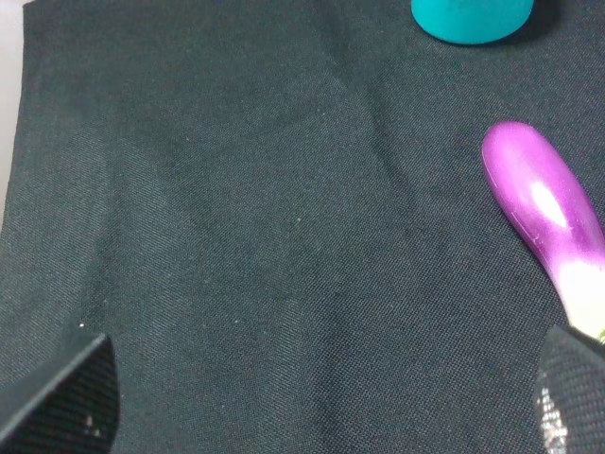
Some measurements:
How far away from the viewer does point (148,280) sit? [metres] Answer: 0.287 m.
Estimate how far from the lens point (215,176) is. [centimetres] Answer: 31.4 cm.
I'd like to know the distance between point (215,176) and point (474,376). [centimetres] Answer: 16.6 cm.
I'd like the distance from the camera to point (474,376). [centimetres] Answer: 24.1 cm.
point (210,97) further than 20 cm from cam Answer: Yes.
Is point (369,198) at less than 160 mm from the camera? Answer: No.
